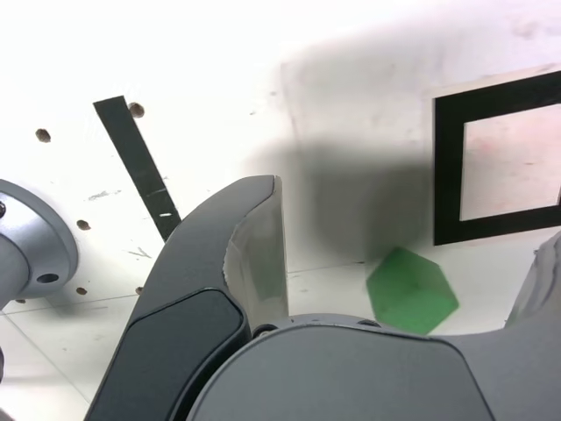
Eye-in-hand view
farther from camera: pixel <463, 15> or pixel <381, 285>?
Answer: pixel <381, 285>
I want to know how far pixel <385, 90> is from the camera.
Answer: around 189 millimeters
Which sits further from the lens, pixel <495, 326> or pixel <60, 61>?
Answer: pixel <495, 326>
